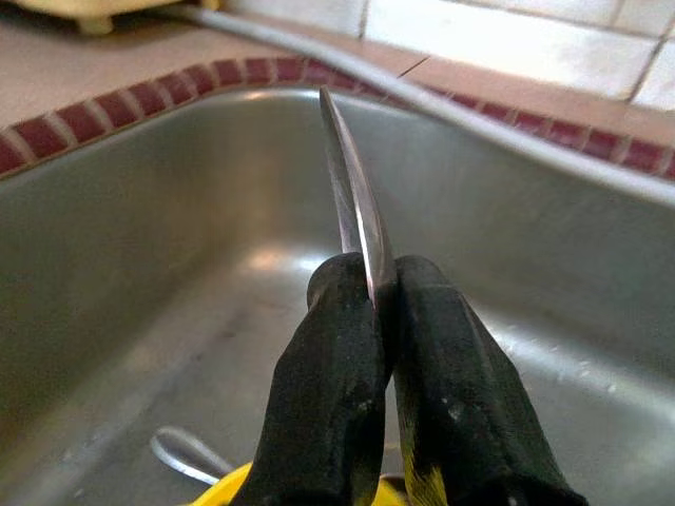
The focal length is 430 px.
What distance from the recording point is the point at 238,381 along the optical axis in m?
0.27

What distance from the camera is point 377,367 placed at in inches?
2.45

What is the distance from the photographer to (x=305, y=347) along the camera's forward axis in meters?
0.07

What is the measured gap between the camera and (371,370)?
0.06m

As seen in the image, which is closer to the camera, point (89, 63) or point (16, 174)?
point (16, 174)

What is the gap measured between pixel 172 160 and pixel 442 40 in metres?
0.21

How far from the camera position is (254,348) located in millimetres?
290

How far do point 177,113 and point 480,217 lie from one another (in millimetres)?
190

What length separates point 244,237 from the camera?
31.0 centimetres

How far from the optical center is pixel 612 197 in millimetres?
223

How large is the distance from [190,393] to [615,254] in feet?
0.87

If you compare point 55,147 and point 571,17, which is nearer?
point 55,147

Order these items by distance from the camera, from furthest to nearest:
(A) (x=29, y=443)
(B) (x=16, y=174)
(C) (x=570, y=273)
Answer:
(C) (x=570, y=273) → (A) (x=29, y=443) → (B) (x=16, y=174)

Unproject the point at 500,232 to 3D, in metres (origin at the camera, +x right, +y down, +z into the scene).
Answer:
(0.104, -0.010, 0.265)

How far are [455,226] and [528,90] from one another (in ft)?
0.34

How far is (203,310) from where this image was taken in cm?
29.4

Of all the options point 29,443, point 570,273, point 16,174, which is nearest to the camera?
point 16,174

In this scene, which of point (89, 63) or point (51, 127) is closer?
point (51, 127)

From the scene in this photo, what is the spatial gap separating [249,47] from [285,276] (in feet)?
0.54

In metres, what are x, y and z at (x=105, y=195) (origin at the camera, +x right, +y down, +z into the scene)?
(-0.114, -0.026, 0.209)

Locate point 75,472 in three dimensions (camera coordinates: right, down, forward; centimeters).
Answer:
(-13.3, 11.5, 21.5)

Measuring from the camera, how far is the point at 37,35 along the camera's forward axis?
26.2 centimetres

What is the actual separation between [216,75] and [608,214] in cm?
23.8
